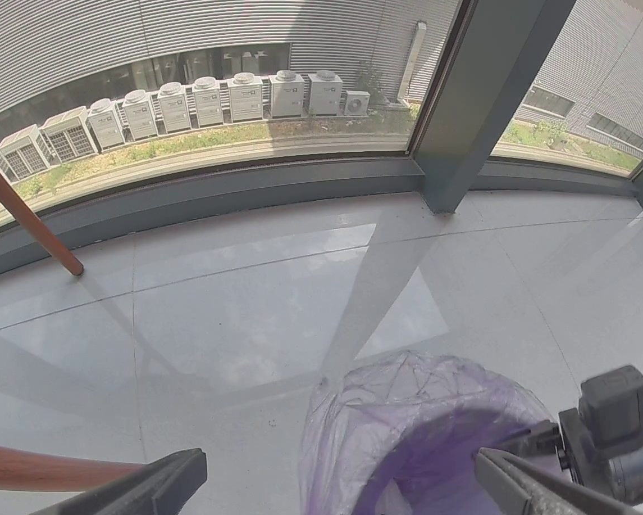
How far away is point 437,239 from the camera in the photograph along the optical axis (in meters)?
0.612

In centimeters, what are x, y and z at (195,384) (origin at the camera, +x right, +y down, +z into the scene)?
(-18.9, 18.1, 38.6)

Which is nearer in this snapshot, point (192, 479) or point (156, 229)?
point (192, 479)

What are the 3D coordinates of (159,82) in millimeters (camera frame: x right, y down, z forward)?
(-266, -301, 429)

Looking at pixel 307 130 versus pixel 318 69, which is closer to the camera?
pixel 318 69

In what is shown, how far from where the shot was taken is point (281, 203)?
607mm

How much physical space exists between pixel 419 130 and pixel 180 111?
0.493m

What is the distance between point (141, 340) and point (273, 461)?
11.01 inches

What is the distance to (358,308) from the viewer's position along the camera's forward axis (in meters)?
0.491

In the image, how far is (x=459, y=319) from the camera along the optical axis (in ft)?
1.649

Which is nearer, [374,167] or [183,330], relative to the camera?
[183,330]

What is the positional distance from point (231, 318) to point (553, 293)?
0.704 m

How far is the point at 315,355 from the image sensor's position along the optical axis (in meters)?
0.435

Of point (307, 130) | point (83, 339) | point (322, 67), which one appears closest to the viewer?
point (83, 339)

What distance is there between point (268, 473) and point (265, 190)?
487mm

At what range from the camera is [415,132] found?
2.132 feet

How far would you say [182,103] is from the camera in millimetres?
472

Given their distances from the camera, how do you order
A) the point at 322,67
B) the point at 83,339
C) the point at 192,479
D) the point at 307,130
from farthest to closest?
1. the point at 307,130
2. the point at 322,67
3. the point at 83,339
4. the point at 192,479

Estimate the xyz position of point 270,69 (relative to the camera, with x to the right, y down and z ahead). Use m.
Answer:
(-0.088, -0.330, 0.477)

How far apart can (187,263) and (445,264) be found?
1.628 ft

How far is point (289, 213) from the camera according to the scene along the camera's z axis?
23.60 inches

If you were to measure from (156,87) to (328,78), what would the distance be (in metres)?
0.299

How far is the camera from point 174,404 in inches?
14.36
